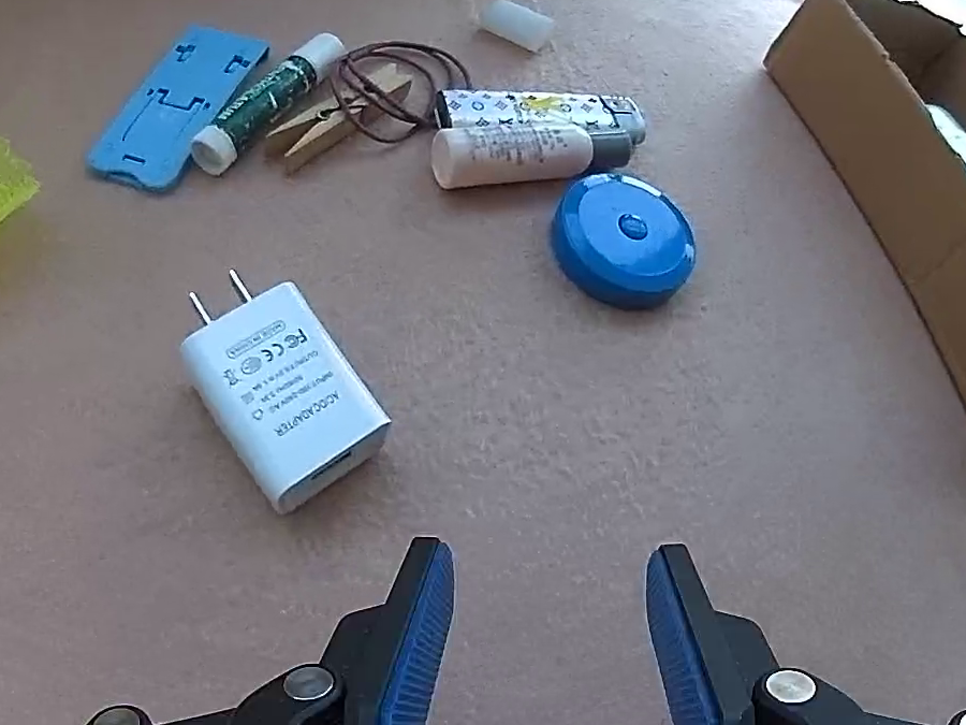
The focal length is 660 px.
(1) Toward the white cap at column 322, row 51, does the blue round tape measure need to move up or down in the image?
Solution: up
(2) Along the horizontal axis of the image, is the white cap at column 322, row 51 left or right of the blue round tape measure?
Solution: left
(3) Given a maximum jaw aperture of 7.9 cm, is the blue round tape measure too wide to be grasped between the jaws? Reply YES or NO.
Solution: NO
